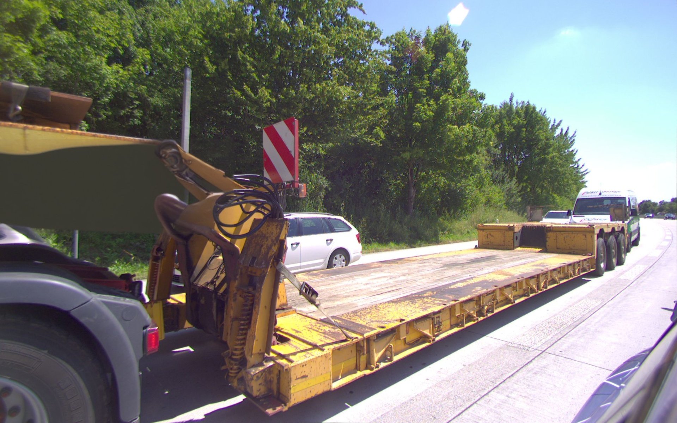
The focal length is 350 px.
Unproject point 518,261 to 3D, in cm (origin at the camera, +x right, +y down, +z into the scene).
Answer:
(343, 97, 652)

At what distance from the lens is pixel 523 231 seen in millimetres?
9367

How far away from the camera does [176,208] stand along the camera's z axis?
2.11 meters

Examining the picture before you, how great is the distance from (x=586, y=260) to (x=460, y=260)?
9.39 ft

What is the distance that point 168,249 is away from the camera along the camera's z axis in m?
3.83

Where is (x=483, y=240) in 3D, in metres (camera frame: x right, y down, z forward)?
(4.19, 0.88, 9.78)

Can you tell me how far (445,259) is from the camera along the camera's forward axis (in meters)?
6.71

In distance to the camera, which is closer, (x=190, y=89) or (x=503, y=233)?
(x=190, y=89)

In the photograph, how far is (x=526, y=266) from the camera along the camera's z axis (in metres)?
5.85

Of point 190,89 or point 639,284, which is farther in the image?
point 639,284

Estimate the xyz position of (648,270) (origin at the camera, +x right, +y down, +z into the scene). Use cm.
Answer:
(795, 152, 883)

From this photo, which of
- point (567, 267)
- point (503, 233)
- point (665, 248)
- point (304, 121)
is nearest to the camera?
point (304, 121)

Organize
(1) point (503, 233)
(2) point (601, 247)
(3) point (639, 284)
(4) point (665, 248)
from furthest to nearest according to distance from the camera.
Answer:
(4) point (665, 248)
(1) point (503, 233)
(2) point (601, 247)
(3) point (639, 284)

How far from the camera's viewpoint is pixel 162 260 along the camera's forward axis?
151 inches

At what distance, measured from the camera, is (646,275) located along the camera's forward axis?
8156mm

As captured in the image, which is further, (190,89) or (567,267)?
(567,267)

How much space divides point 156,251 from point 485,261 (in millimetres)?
5464

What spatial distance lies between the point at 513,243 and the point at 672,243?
42.6ft

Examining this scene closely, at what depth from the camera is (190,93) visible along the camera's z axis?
7.88 feet

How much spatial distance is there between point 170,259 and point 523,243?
8.83 m

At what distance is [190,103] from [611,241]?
34.7ft

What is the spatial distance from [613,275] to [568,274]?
8.66 feet

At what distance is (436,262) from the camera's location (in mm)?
6490
